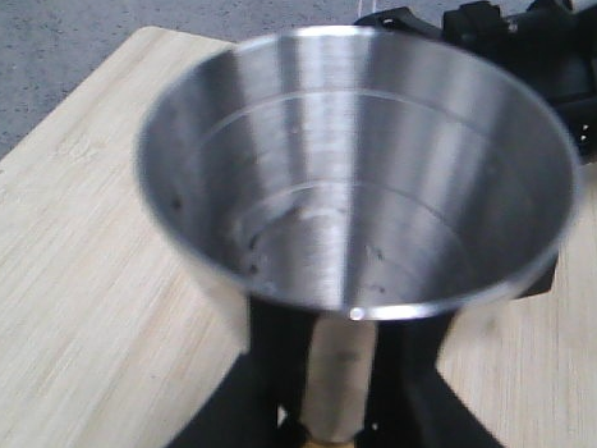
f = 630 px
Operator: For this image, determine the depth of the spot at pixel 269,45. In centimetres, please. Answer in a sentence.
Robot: Along the camera's viewing axis, the spot at pixel 269,45 is 10.1 centimetres out.
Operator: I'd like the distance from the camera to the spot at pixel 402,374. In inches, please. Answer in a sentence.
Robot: In this image, the depth of the spot at pixel 402,374 is roughly 3.3 inches.
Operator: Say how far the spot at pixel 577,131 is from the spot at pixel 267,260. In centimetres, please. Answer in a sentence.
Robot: The distance separating the spot at pixel 577,131 and the spot at pixel 267,260 is roughly 14.4 centimetres.
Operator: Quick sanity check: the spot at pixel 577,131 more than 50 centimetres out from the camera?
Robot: no
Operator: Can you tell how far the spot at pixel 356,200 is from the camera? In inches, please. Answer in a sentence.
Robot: The range from the camera to the spot at pixel 356,200 is 4.9 inches.
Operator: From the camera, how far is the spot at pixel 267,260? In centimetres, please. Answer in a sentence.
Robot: The spot at pixel 267,260 sits 12.6 centimetres from the camera.
